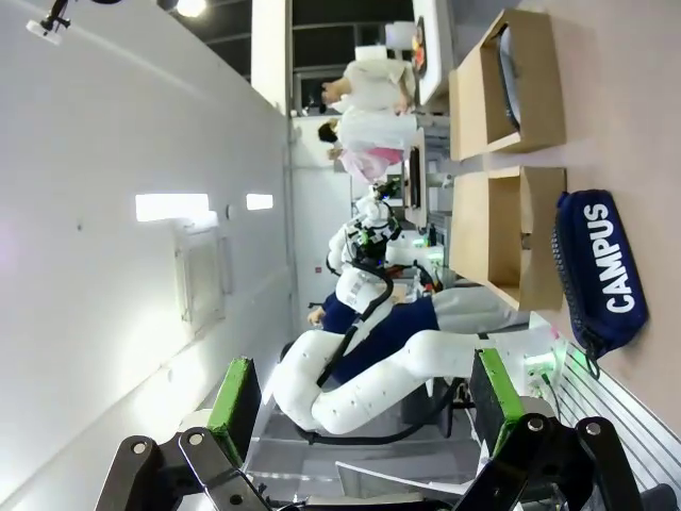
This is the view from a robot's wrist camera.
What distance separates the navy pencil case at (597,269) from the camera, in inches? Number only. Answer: 16
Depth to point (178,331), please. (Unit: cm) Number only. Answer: 261
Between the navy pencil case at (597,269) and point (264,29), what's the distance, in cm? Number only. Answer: 591
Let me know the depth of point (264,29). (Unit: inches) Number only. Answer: 195
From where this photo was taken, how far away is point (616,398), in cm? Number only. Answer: 58
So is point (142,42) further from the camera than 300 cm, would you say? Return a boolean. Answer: False
